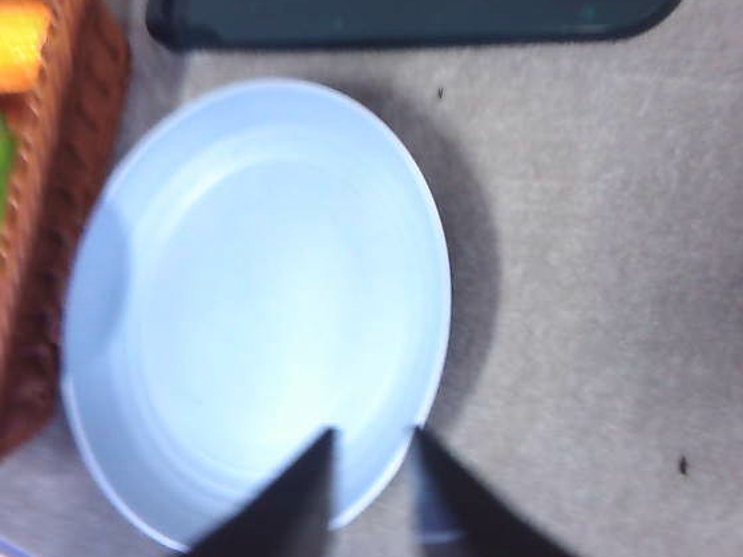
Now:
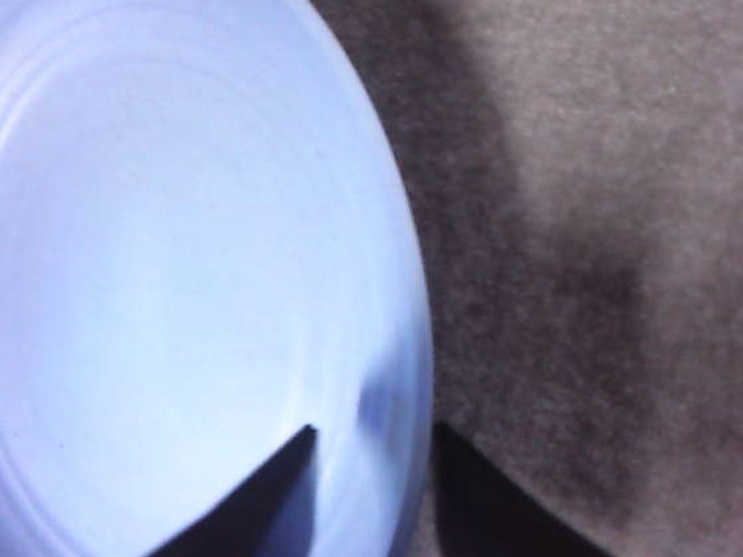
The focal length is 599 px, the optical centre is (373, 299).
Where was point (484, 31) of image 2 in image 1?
[471, 148]
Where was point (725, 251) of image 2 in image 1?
[587, 240]
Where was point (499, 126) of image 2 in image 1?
[479, 191]
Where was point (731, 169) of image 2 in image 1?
[586, 203]
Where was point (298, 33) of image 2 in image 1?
[375, 149]
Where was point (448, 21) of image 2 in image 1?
[453, 144]
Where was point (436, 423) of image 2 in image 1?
on the gripper
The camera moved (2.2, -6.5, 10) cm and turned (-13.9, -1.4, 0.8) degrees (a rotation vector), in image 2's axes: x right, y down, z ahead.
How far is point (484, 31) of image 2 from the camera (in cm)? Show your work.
Match in image 1: (471, 148)
Lens distortion: small
Corrected for the turn = (471, 148) rotated by (13.9, 1.4, -0.8) degrees = (493, -23)
Parallax in y = -23 − 31 = -54 px
Pixels from centre = -23 − 299 = -322 px
Depth = (focal length × move down − pixels from centre × move ahead) / parallax = (599 × (-6.5) − (-322) × 10) / (-54) = (-3893.5 − (-3220)) / (-54) = -673.5 / (-54) = 12.5 cm
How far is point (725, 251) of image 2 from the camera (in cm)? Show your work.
Match in image 1: (587, 240)
Lens distortion: small
Corrected for the turn = (587, 240) rotated by (13.9, 1.4, -0.8) degrees = (614, 82)
Parallax in y = 82 − 251 = -169 px
Pixels from centre = 82 − 299 = -217 px
Depth = (focal length × move down − pixels from centre × move ahead) / parallax = (599 × (-6.5) − (-217) × 10) / (-169) = (-3893.5 − (-2170)) / (-169) = -1723.5 / (-169) = 10.2 cm
